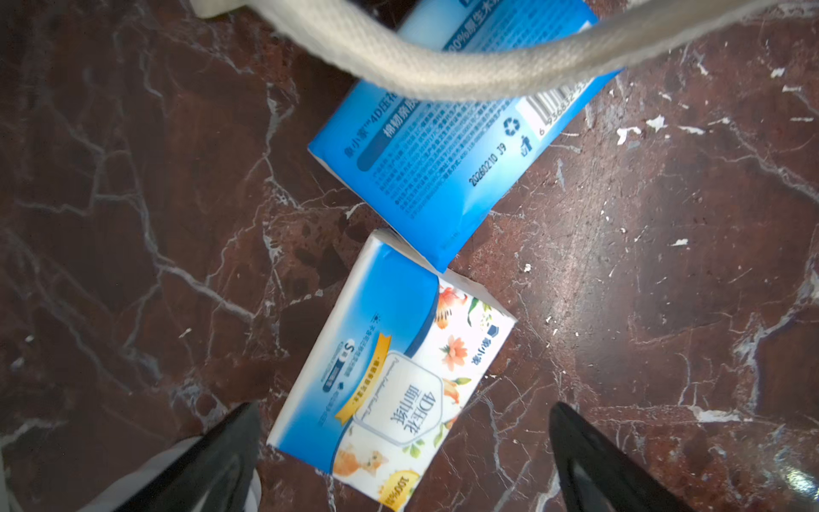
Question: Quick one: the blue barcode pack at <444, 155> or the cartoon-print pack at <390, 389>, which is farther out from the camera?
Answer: cartoon-print pack

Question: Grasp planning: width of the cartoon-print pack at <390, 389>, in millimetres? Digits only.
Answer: 86

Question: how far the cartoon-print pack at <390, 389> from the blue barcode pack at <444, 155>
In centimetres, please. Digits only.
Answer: 11.7

